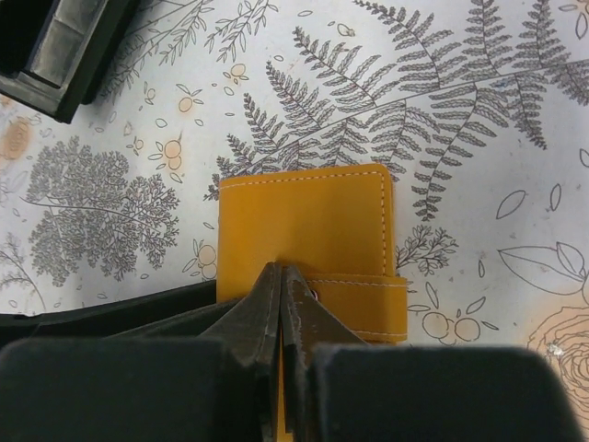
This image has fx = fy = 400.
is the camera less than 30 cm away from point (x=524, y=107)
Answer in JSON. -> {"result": true}
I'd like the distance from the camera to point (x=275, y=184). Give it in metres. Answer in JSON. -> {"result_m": 0.155}
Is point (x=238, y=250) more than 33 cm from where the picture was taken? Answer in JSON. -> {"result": false}
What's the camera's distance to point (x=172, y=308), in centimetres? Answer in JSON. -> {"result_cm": 16.5}
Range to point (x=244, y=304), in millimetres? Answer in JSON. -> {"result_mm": 102}
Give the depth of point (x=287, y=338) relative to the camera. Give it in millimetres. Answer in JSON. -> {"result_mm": 81}
